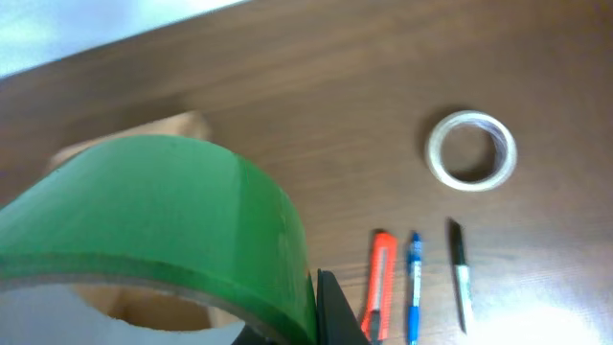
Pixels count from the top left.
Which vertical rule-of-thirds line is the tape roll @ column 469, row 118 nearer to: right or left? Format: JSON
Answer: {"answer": "right"}
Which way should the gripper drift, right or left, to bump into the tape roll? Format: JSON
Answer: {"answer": "right"}
